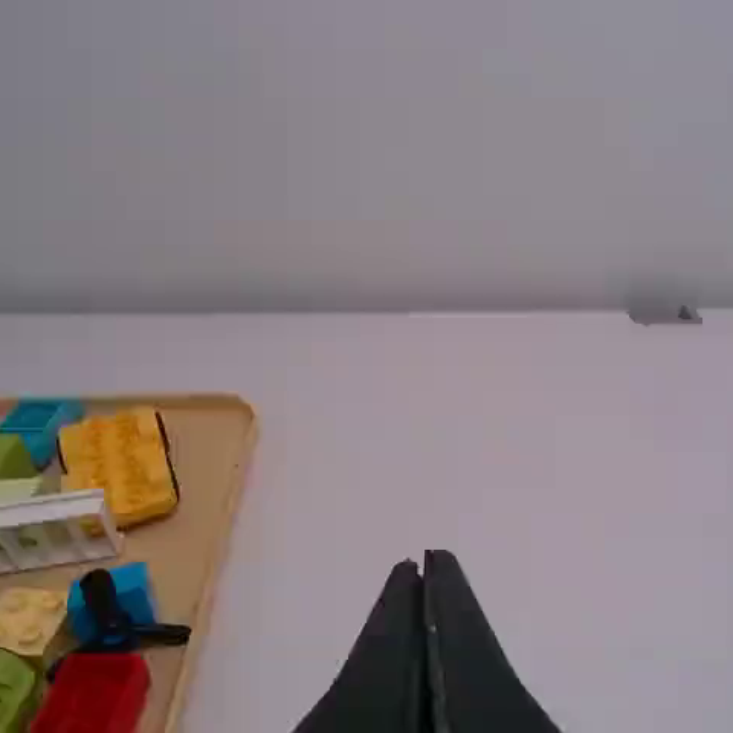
- State the up/down offset of the red block at column 98, row 692 from the gripper's pointing line in the gripper's frame. Use millimetres.
- Down: 147 mm.
- Lining up with the pale yellow block at column 23, row 620 — what's the left/right and up/down move for the gripper (millimetres)?
- Left: 181 mm and down: 146 mm.
- is the red block at column 98, row 692 on the gripper's right side
- No.
